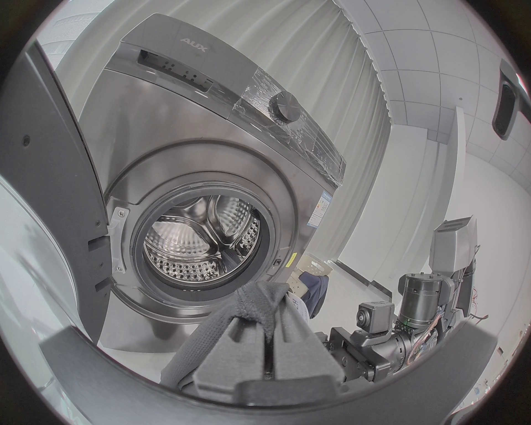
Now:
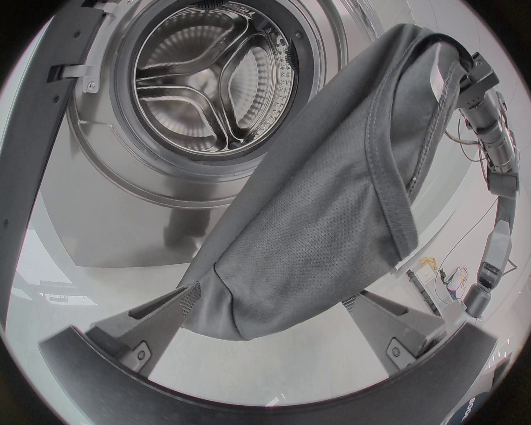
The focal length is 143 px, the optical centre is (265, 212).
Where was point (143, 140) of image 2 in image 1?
[161, 294]
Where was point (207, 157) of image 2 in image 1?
[202, 286]
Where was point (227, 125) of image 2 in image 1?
[216, 236]
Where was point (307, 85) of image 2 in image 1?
[266, 237]
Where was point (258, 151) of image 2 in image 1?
[237, 279]
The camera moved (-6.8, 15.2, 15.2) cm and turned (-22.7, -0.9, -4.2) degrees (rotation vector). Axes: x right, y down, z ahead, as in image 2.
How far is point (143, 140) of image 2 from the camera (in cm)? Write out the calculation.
Match in image 1: (161, 294)
Lens distortion: too large to triangulate
Depth by eye: about 14.3 cm
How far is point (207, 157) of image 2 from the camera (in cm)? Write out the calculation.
Match in image 1: (202, 286)
Lens distortion: too large to triangulate
Depth by eye: about 26.6 cm
